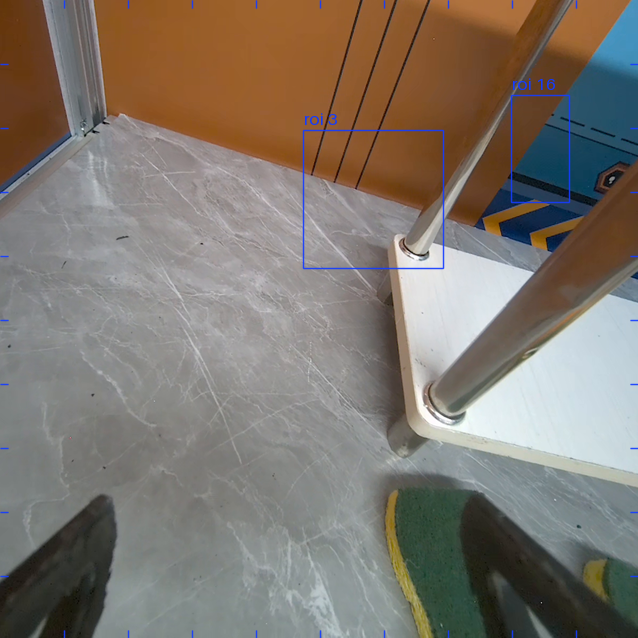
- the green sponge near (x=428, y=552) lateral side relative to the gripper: right
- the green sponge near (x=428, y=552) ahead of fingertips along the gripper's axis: 7cm
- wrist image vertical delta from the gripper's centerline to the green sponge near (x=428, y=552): down: 14cm
